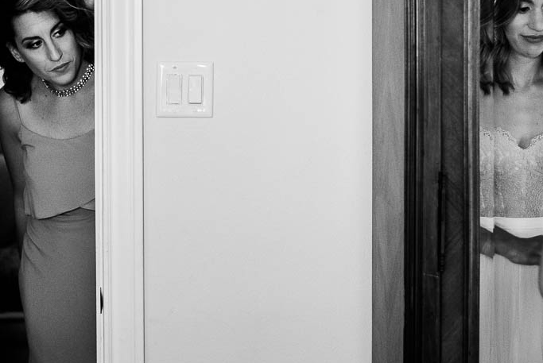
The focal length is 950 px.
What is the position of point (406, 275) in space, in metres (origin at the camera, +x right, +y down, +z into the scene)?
(0.25, 0.17, 1.74)

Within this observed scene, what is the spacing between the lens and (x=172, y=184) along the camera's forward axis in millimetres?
2047

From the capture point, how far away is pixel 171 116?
2.03m

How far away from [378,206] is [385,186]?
9 cm

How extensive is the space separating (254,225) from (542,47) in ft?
2.43

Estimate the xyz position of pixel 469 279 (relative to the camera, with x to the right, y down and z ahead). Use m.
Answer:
(0.36, 0.18, 1.70)

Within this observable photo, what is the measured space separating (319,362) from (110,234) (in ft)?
1.75

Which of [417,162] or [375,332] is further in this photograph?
[375,332]

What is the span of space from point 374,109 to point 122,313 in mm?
695

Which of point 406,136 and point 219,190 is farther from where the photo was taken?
point 219,190

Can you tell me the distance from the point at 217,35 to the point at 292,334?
67cm

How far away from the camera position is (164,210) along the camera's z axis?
2049mm

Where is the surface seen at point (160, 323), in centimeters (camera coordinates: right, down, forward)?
(-24, 31, 207)

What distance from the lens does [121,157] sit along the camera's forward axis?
203cm

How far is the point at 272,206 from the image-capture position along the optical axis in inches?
81.2

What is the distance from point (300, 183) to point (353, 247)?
0.60ft

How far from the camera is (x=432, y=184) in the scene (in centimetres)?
168

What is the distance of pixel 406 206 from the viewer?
171 centimetres

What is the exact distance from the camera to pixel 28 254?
2516 millimetres

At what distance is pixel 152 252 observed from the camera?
2.06 metres
